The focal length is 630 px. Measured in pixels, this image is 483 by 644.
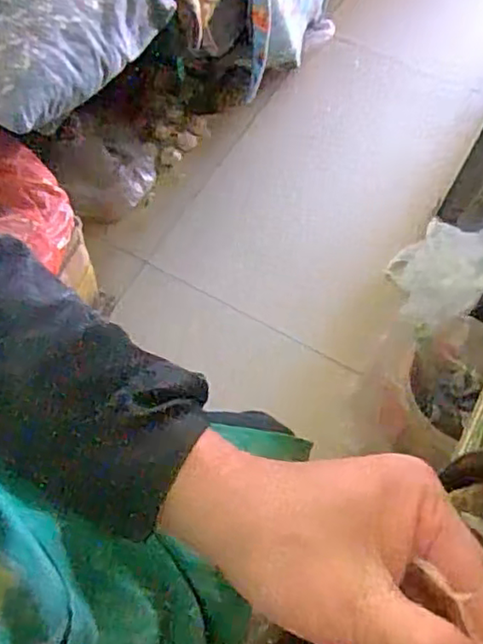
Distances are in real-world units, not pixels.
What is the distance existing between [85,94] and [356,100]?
0.924m

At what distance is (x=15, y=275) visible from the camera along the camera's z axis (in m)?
0.320

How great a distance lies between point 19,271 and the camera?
1.057 ft

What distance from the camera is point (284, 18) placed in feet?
4.526

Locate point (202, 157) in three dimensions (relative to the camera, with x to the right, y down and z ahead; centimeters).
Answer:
(-9.8, -39.0, 151.6)

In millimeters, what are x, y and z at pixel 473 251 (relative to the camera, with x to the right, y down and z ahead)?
(443, -133, 1273)

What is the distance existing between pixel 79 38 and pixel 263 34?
0.516m

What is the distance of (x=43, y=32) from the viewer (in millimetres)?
874

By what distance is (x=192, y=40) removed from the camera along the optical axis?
1.190 m

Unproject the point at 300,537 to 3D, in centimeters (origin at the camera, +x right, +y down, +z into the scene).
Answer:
(2.2, 8.3, 24.1)

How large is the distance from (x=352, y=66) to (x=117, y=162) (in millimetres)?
686

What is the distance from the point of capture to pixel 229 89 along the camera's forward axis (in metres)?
1.431

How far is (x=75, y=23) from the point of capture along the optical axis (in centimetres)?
89.9

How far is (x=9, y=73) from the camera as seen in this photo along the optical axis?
843mm

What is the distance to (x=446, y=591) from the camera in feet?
0.765
